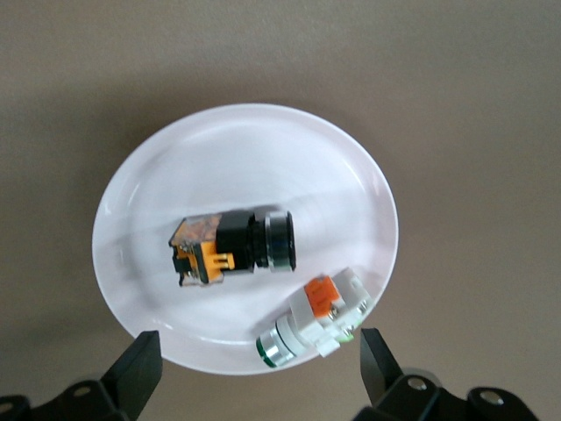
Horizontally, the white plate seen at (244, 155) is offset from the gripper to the left.
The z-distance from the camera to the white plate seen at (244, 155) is 20 cm.
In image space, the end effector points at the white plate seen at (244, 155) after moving up.
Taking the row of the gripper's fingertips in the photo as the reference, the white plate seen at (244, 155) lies above it.
